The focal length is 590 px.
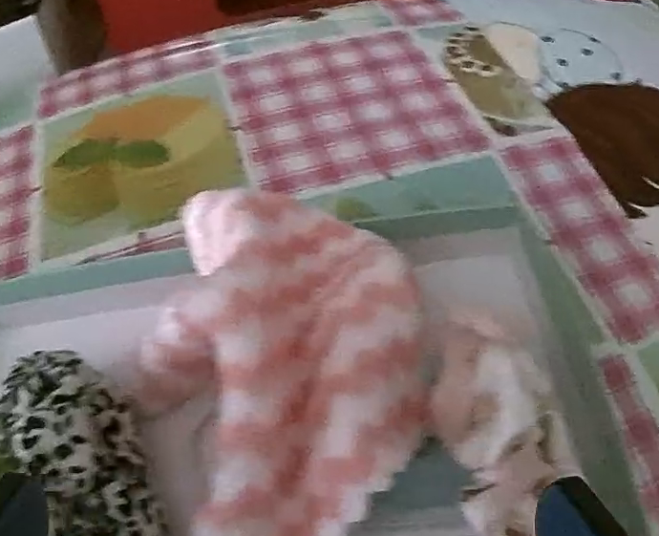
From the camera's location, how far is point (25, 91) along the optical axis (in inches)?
14.15

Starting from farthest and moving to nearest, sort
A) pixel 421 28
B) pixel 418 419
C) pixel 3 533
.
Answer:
pixel 421 28 > pixel 418 419 > pixel 3 533

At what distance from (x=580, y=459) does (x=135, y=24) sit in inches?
16.90

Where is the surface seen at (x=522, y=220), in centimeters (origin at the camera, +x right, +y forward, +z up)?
(8.2, 23.8, 2.1)

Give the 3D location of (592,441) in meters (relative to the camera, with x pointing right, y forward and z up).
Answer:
(0.096, 0.191, -0.061)

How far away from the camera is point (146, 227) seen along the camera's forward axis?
0.28 meters

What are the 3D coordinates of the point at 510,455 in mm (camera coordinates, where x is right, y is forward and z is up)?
(53, 157, -53)

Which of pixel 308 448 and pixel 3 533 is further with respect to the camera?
pixel 308 448

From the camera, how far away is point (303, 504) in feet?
0.50

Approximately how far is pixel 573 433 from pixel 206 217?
158mm

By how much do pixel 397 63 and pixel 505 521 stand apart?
28.2 centimetres

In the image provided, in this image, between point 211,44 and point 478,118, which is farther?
point 211,44

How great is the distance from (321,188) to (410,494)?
16.0 cm

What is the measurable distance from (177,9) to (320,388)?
0.38 metres

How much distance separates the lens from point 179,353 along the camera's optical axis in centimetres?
18.7

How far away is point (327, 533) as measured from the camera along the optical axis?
14.7cm

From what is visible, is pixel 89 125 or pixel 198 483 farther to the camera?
pixel 89 125

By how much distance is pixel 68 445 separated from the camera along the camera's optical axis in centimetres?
16.8

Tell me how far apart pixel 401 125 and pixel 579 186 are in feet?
0.33

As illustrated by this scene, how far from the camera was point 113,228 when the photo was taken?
281 millimetres

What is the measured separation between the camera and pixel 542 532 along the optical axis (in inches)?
3.92

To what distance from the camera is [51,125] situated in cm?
33.3

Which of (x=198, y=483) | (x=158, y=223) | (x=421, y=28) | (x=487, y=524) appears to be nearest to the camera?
(x=487, y=524)
